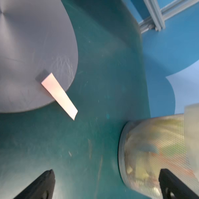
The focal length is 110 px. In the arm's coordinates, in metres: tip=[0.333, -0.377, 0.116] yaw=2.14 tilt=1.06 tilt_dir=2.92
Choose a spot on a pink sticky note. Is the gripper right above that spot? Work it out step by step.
Pink sticky note: at (59, 96)
Where the gripper would land: (52, 153)
Offset right in the image ≈ -0.005 m (measured parallel to the ground, though from here the point appears right of the landing spot)
Offset up in the image ≈ 0.074 m
Image right, in the arm's axes = (cos(yaw), sin(yaw)) = (cos(2.14), sin(2.14)) = (-0.539, 0.842)
Image up, in the arm's axes = (-sin(yaw), cos(yaw)) = (-0.842, -0.539)
Move = offset right × image right + offset up × image up = -0.005 × (-0.539, 0.842) + 0.074 × (-0.842, -0.539) = (-0.060, -0.044) m
Target = tip + move = (0.333, -0.377) + (-0.060, -0.044) = (0.273, -0.421) m
Length of the move = √((-0.060)² + (-0.044)²) = 0.074 m
Lined up (within 0.02 m)? 0.074 ≥ 0.02, so no
